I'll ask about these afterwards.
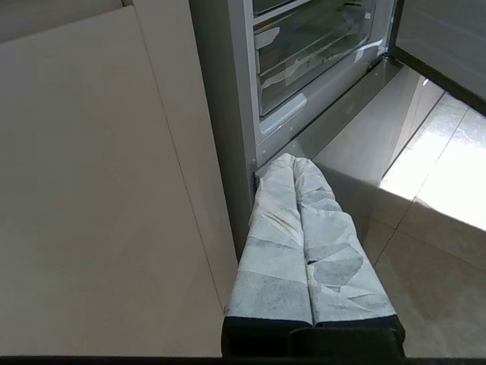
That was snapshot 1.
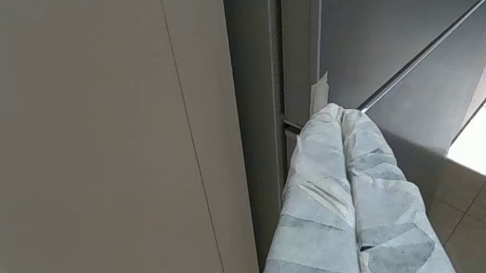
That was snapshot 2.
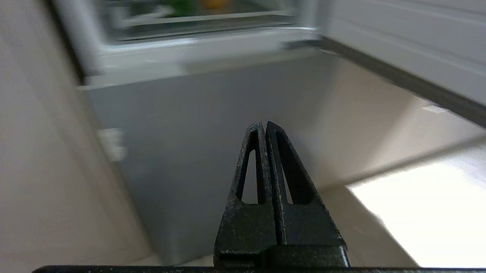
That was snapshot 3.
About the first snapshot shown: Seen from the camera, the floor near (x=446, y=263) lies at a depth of one hundred eleven centimetres.
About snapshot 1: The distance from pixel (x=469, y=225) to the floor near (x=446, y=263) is twenty-three centimetres.
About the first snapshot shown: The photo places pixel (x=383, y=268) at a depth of one hundred twelve centimetres.
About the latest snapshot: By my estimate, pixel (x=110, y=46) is fifty centimetres from the camera.
